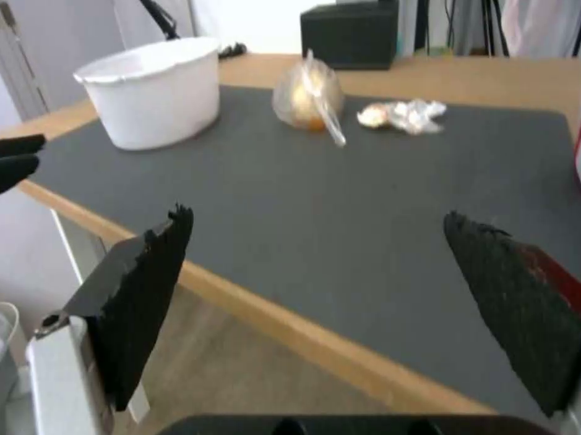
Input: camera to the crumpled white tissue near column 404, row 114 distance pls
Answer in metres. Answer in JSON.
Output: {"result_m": 0.427}
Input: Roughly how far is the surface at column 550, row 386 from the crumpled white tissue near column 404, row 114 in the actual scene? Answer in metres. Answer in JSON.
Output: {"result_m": 0.392}
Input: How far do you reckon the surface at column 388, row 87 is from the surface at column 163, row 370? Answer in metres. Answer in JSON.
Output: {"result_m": 1.064}
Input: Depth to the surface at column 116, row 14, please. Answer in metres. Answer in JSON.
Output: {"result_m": 1.215}
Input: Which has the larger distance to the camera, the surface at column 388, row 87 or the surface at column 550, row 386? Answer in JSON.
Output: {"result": "surface at column 388, row 87"}
